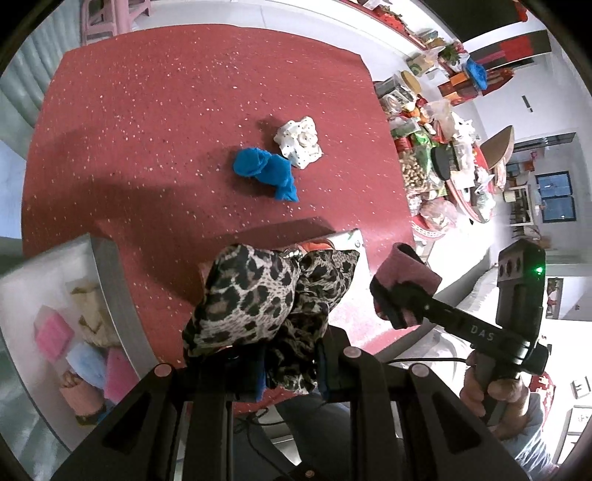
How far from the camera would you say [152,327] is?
252mm

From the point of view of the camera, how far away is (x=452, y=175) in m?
0.809

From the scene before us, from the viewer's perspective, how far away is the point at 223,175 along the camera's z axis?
0.299 m

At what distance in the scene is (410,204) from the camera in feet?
2.502

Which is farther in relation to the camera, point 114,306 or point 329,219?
point 329,219

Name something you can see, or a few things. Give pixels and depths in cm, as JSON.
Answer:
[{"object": "white bin", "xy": [107, 281], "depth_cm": 16.9}, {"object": "red bench", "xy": [148, 130], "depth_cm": 24.8}, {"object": "leopard-print bow", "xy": [266, 300], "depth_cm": 7.2}]

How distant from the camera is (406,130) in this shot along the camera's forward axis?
2.086 ft

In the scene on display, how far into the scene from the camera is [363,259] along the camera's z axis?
0.322 meters

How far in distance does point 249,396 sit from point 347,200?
0.374 meters

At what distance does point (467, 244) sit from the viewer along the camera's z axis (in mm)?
1551

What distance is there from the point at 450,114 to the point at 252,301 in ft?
4.045

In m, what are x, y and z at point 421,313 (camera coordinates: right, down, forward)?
(0.117, 0.055, 0.174)

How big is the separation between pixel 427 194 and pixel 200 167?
31.91 inches

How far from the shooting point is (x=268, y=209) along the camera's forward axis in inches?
12.92

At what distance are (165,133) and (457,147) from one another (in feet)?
3.783

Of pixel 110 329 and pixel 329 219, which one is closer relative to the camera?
pixel 110 329

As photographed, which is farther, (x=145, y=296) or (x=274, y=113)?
(x=274, y=113)

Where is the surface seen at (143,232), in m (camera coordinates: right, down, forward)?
(-0.193, -0.025, 0.251)
